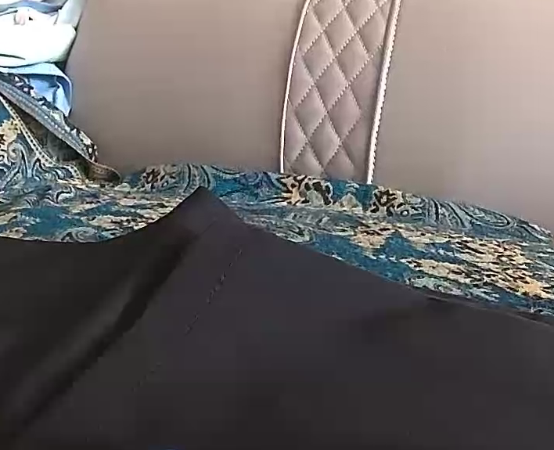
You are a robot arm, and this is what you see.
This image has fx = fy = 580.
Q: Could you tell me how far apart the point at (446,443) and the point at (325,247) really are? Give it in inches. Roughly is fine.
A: Around 7 inches.
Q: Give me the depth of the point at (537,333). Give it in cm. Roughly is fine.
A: Around 20 centimeters.
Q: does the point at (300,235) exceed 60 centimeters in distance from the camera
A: No.
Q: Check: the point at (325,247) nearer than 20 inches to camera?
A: Yes.
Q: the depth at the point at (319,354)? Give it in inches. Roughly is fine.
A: Around 8 inches.
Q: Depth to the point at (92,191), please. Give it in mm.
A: Around 519 millimeters.
